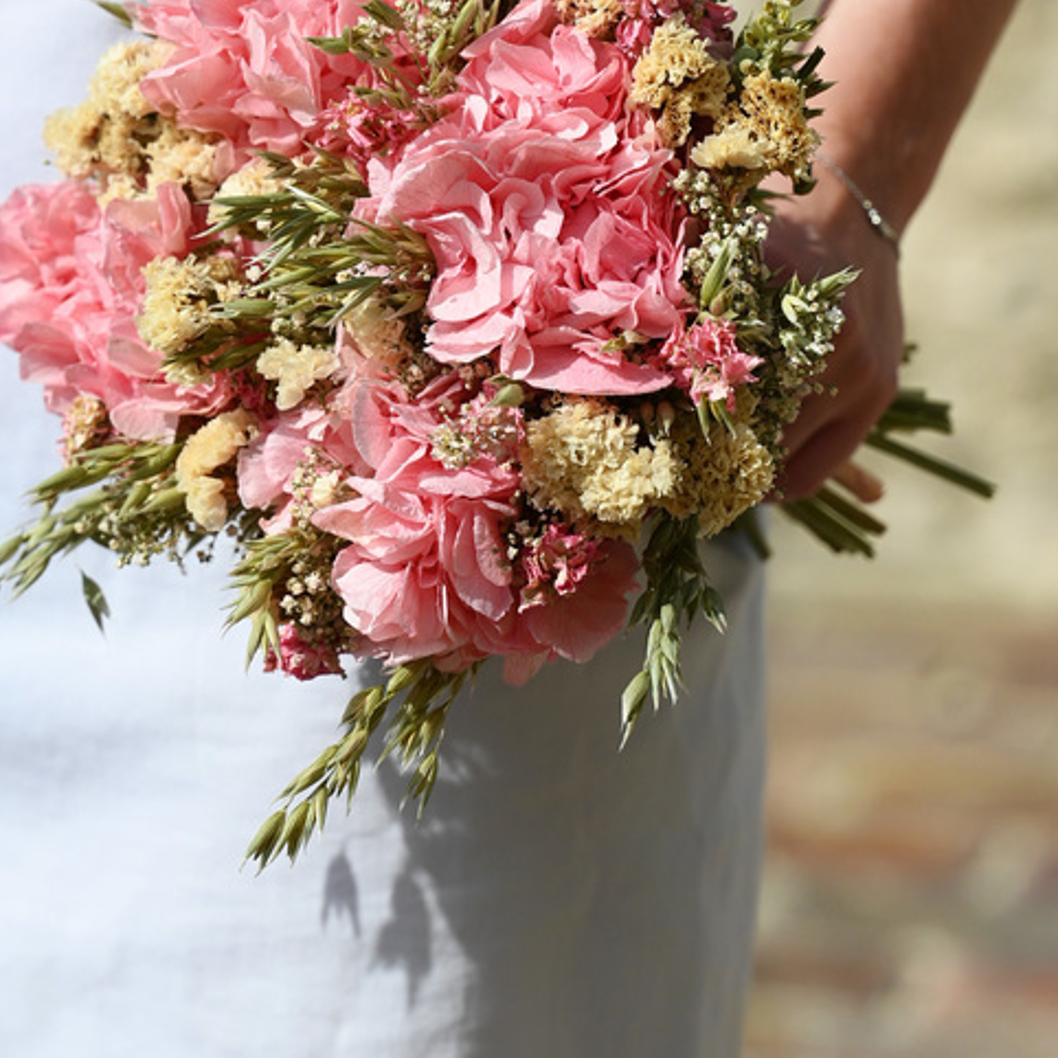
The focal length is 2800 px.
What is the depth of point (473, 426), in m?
0.804
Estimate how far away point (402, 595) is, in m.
0.814
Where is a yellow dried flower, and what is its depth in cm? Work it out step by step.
Pixel: (130, 130)
Edge pixels: (86, 97), (209, 196)
Size in pixels = √((209 − 86)² + (196 − 97)²) = 158 px
Actual size ≈ 5.1 cm
Distance from the camera = focal length × actual size / size in pixels = 2800 × 5.1 / 158 = 90.4 cm
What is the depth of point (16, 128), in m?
1.003
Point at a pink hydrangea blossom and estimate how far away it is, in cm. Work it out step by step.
Pixel: (541, 251)
Edge pixels: (374, 163), (668, 334)
Size in pixels = √((668 − 374)² + (334 − 163)²) = 340 px
Actual size ≈ 9.8 cm
Distance from the camera = focal length × actual size / size in pixels = 2800 × 9.8 / 340 = 80.7 cm
